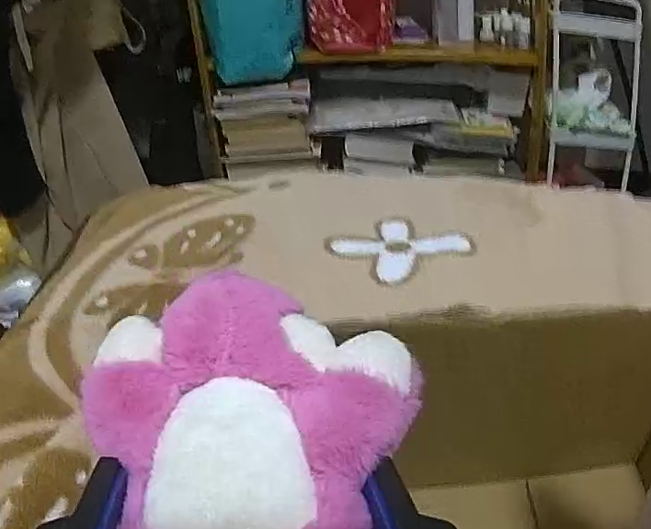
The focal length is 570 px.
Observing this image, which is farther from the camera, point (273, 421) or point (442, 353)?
point (442, 353)

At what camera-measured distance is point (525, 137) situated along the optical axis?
1156mm

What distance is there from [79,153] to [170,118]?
0.717 ft

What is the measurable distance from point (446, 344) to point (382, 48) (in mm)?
973

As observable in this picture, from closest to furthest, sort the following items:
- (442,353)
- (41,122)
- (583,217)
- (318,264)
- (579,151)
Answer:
(442,353) → (318,264) → (583,217) → (41,122) → (579,151)

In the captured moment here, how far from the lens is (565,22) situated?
950mm

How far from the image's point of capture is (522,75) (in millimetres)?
1105

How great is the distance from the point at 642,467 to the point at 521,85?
1021mm

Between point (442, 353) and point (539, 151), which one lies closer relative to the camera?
point (442, 353)

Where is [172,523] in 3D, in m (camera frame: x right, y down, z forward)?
(-0.027, 0.046, 0.092)

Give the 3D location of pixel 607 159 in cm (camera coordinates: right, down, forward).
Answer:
(65.3, -25.3, 118.2)

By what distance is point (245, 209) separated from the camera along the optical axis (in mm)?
532

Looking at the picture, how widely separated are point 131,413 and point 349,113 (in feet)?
3.589

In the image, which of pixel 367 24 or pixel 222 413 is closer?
pixel 222 413

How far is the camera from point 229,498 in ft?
0.315

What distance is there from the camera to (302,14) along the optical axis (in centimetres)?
102.8

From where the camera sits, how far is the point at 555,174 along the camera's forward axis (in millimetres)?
1225

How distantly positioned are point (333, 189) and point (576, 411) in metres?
0.366

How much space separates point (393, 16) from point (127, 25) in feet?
1.757

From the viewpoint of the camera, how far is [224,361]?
125mm

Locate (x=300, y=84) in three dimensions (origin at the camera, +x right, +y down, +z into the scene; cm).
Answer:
(-4.3, -35.8, 109.2)

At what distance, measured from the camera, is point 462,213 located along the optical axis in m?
0.493

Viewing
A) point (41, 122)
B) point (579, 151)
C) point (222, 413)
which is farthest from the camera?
point (579, 151)
